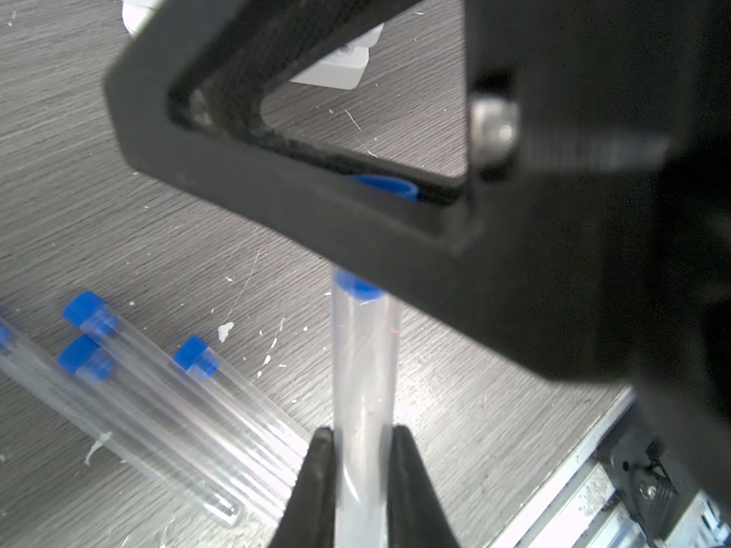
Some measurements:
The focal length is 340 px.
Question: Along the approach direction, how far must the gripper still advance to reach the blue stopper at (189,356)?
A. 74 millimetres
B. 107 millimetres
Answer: A

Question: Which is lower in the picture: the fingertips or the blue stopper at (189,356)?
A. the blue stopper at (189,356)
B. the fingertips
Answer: B

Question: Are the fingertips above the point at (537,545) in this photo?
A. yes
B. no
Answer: A

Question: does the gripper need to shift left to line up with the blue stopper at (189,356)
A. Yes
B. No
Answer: A

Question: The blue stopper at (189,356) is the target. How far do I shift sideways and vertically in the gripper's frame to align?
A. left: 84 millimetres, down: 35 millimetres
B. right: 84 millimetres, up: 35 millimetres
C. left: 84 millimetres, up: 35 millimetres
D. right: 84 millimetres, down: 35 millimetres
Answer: A

